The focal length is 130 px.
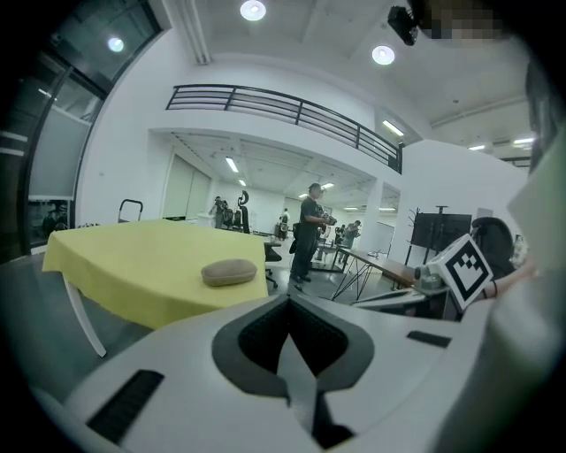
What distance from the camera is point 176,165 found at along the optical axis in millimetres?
3340

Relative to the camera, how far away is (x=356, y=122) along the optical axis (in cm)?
257.3

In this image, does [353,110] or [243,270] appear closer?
[243,270]

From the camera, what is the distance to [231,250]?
0.680 metres

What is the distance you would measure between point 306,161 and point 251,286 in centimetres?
363.3

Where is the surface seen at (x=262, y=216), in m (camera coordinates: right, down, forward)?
(-1.108, -0.557, 6.347)

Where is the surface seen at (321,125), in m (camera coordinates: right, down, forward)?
(0.811, -2.310, 2.518)

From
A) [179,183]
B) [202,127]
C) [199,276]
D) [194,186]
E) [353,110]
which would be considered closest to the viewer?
[199,276]

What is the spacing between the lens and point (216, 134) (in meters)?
2.258

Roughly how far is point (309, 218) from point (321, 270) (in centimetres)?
156.3

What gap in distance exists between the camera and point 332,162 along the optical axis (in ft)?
8.840

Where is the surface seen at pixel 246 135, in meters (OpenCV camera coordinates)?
(-0.754, -1.784, 2.236)

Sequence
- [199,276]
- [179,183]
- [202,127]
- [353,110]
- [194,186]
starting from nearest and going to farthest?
[199,276] < [202,127] < [353,110] < [179,183] < [194,186]

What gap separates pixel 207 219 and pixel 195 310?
488.7cm

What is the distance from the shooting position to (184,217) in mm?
4517

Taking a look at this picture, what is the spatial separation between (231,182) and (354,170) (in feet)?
17.434

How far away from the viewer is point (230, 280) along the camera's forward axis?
13.23 inches

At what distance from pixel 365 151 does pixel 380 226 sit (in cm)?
204.5

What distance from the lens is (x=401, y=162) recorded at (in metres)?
2.878

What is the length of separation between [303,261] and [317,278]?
645 millimetres

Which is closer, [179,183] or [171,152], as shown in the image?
[171,152]

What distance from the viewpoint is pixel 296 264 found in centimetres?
211.6

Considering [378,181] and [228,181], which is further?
[228,181]
